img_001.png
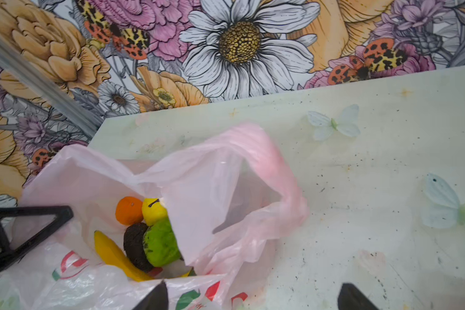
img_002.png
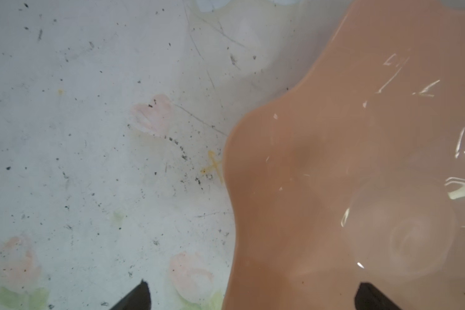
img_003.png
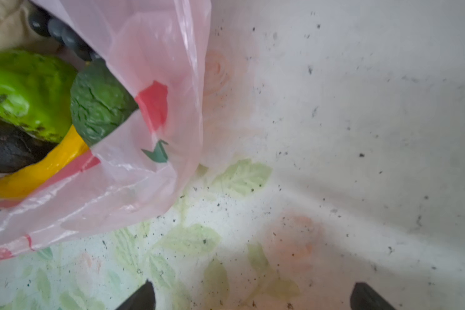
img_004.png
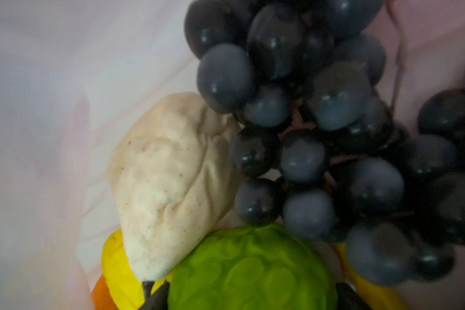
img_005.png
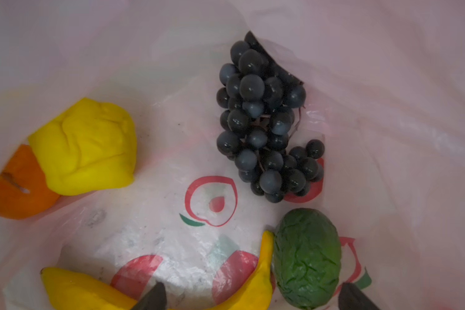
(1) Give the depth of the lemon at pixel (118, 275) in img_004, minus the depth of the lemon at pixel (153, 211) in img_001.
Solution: -259 mm
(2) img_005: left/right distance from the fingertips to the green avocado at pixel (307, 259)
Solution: 38 mm to the right
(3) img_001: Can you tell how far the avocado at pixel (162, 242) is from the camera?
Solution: 339 mm
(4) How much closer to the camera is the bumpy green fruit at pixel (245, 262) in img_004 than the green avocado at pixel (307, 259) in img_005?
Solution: 75 mm
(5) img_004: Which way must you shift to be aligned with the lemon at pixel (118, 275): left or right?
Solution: left
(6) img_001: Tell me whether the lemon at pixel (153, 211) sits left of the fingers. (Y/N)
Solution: Y
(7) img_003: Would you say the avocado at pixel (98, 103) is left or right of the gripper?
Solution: left
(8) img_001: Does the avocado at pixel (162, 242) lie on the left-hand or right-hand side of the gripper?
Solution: left
